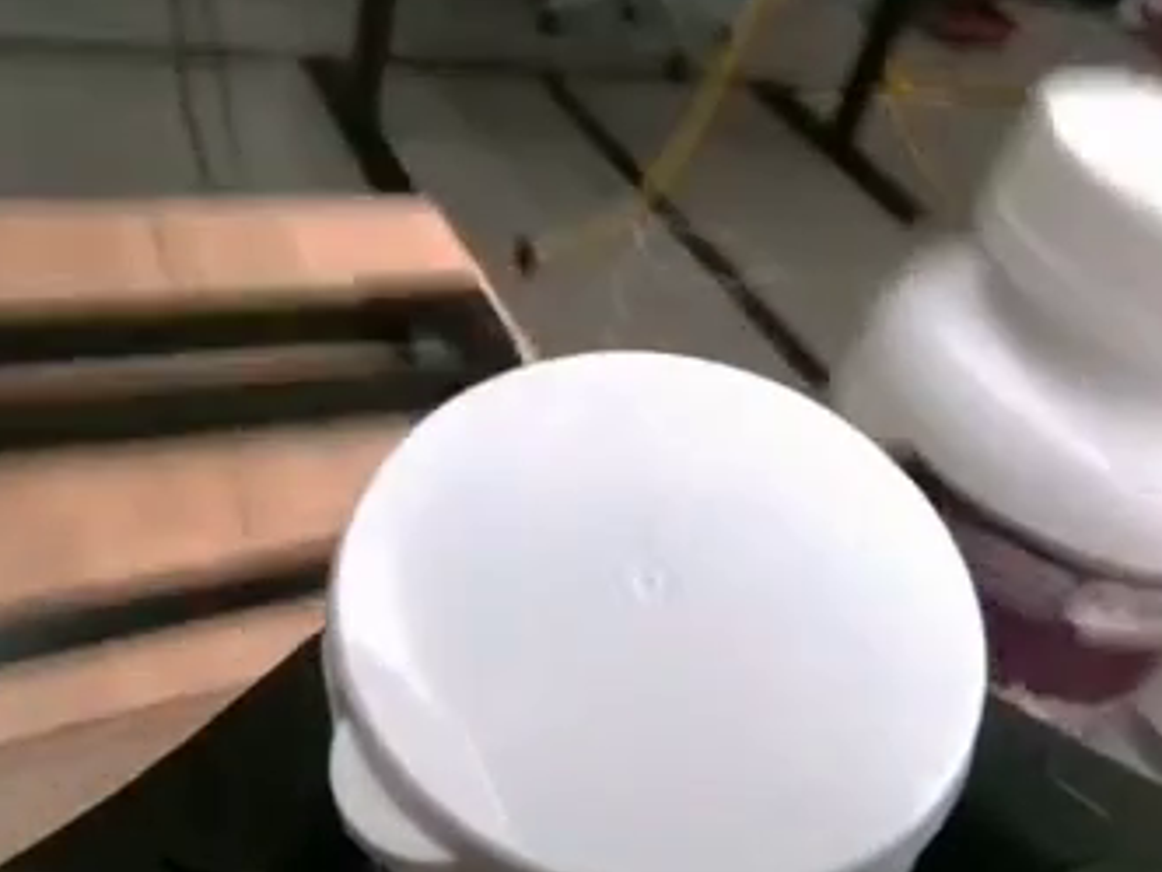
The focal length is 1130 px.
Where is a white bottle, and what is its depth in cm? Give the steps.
Pixel: (649, 695)
Edges: (337, 717), (978, 717)
Apparent span = 978 - 337 = 641 px
Actual span: about 3.7 cm
Distance from the camera = focal length * actual span / apparent span = 1130 * 3.7 / 641 = 6.5 cm
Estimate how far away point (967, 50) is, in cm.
371.6
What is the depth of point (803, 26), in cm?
367.5
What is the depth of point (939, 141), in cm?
317.6
